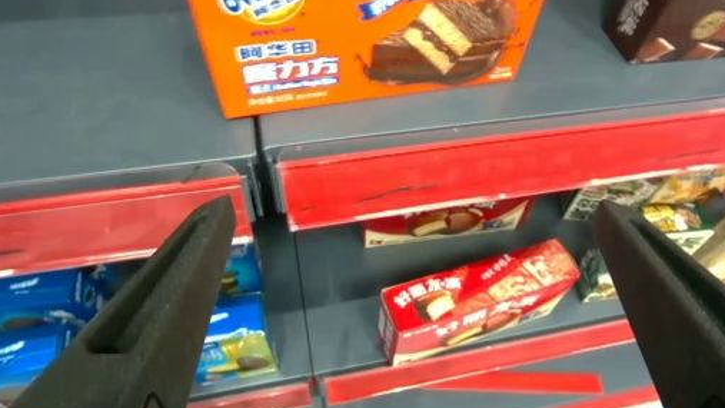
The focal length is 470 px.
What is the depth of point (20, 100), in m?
0.27
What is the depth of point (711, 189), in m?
0.71
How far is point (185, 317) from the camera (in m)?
0.09
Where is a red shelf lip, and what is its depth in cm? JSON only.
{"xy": [352, 186], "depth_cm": 26.1}
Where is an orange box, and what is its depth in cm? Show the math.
Position in the image: (331, 36)
Edge pixels: (202, 43), (526, 43)
Span in pixels = 526 - 202 = 324 px
True span: about 17.4 cm
Depth = focal length * true span / span in pixels = 470 * 17.4 / 324 = 25.2 cm
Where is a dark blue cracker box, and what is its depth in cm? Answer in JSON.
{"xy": [22, 301], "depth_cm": 47.6}
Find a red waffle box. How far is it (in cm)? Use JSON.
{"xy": [461, 304], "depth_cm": 53.7}
